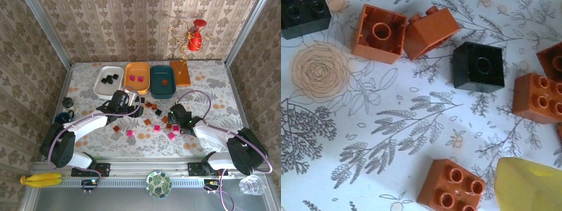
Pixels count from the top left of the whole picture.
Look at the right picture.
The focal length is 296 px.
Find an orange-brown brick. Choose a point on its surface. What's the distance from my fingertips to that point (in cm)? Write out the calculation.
Where the fingertips would meet: pixel (385, 175), depth ≈ 9.4 cm
Orange-brown brick: pixel (453, 192), depth ≈ 18.4 cm
Forward = object depth - fingertip depth = 18.4 - 9.4 = 9.0 cm
Right of the fingertips ≈ 4.4 cm
Down from the fingertips ≈ 4.4 cm
Total distance = sqrt(forward^2 + right^2 + down^2) = sqrt(9.0^2 + 4.4^2 + 4.4^2) = 10.9 cm
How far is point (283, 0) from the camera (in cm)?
19.1
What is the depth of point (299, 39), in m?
0.207
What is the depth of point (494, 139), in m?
0.225
